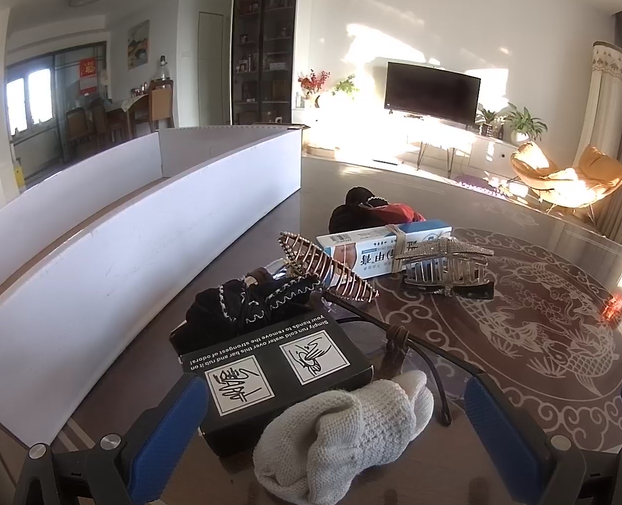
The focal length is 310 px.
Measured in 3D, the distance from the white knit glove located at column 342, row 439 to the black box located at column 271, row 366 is six centimetres.
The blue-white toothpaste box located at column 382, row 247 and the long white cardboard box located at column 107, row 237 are twenty-two centimetres apart.
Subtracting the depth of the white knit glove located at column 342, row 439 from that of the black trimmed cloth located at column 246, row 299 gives nine centimetres.
